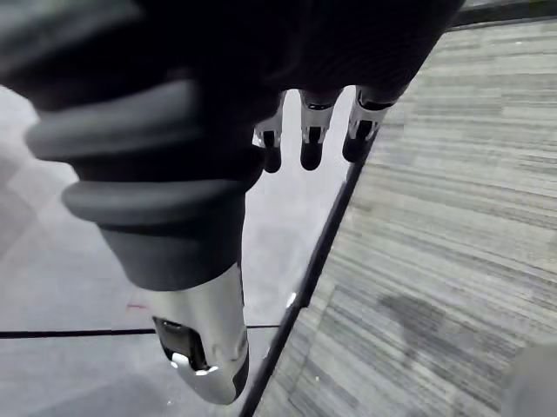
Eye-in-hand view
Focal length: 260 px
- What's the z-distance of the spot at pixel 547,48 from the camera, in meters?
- 0.525m
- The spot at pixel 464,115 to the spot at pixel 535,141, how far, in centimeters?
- 14.5cm
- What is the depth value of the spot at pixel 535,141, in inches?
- 19.8in
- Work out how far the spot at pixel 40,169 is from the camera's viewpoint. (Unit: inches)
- 10.6in
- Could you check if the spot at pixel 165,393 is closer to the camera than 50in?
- Yes
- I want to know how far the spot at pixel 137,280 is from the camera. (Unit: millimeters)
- 61mm
